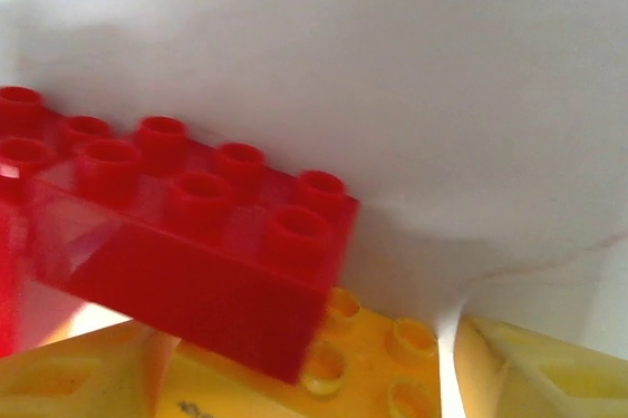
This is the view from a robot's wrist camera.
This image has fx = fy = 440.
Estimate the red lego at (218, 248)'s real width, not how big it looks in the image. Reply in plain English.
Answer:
I'd estimate 3.1 cm.
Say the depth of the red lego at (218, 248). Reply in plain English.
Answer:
I'd say 6.1 cm.
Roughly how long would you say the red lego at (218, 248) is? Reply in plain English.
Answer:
Roughly 4.6 cm at its longest.
